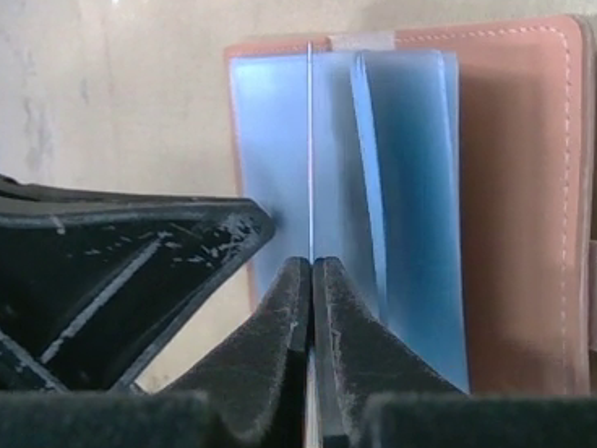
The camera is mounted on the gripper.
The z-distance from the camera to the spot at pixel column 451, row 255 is 0.14 meters.
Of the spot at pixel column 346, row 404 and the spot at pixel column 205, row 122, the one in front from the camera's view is the spot at pixel column 346, row 404.
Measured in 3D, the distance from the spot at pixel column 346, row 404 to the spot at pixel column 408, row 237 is 0.08 meters.
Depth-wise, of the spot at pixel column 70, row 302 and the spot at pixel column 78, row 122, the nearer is the spot at pixel column 70, row 302.
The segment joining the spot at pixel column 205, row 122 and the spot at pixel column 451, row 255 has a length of 0.17 meters.
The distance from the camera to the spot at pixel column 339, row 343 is 0.10 meters.
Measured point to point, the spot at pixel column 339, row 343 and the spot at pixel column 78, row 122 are 0.38 meters apart.
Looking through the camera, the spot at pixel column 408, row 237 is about 0.15 meters away.
